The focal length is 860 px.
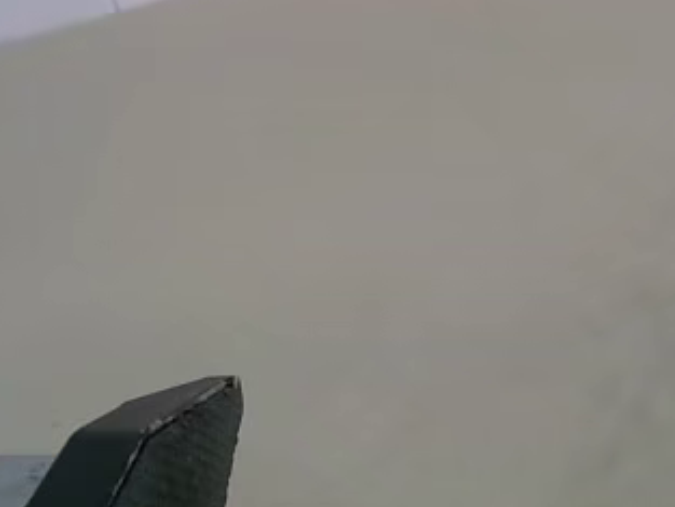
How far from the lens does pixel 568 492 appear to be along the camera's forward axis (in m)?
0.183

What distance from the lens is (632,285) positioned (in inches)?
9.65

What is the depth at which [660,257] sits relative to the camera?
0.254m

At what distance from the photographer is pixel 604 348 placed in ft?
0.732

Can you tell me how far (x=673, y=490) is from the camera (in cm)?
17.7

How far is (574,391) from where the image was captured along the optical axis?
0.211 metres
